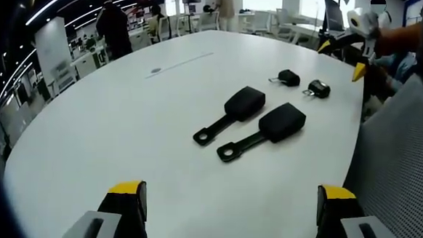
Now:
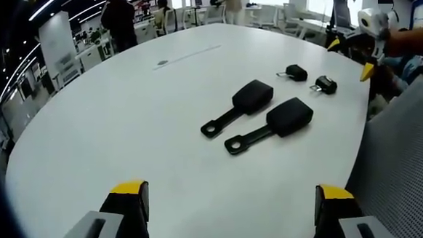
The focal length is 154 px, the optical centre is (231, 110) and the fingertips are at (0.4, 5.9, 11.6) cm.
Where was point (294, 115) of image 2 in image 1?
[287, 120]
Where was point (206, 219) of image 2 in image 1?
[201, 224]
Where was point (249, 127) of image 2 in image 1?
[242, 133]
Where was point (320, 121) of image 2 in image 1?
[313, 126]
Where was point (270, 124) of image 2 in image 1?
[262, 131]
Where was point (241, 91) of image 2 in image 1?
[233, 98]
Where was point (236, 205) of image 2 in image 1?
[230, 211]
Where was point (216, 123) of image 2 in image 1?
[209, 130]
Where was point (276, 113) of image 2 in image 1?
[269, 119]
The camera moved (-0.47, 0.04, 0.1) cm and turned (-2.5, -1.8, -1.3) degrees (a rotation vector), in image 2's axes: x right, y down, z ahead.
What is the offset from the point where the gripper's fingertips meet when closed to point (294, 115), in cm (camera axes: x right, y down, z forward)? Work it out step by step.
Same point in image 1: (287, 120)
Lens distortion: small
With the camera's turn undone = (287, 120) rotated by (2.5, 1.8, 1.3) degrees = (292, 115)
Shift in x = 292 - 294 = -2 px, too small to triangulate
Estimated depth ~ 23.4 cm
Right of the camera ~ 10.3 cm
Down from the camera ~ 0.8 cm
Offset = (right, down, depth) - fingertips = (10.3, 0.8, 23.4) - (0.4, 5.9, 11.6) = (9.9, -5.1, 11.8) cm
Is that point where the fingertips would close? no
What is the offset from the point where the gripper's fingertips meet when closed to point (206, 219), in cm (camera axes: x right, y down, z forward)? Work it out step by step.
Same point in image 1: (201, 224)
Lens distortion: too large to triangulate
Estimated depth ~ 14.7 cm
Right of the camera ~ -3.0 cm
Down from the camera ~ 12.8 cm
Offset = (right, down, depth) - fingertips = (-3.0, 12.8, 14.7) - (0.4, 5.9, 11.6) = (-3.4, 6.9, 3.1) cm
Is that point where the fingertips would close? no
